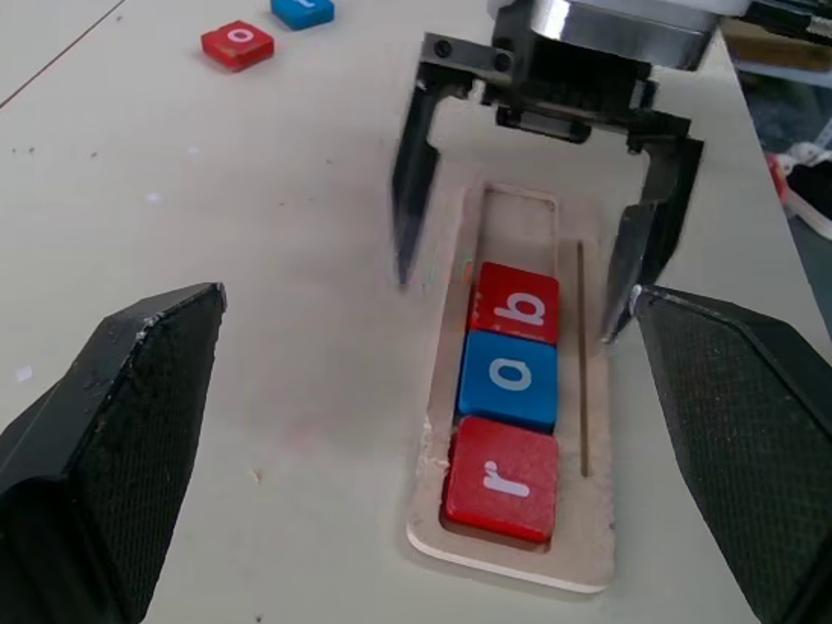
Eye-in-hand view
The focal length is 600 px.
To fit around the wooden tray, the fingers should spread 6 centimeters.
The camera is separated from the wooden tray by 25 centimeters.
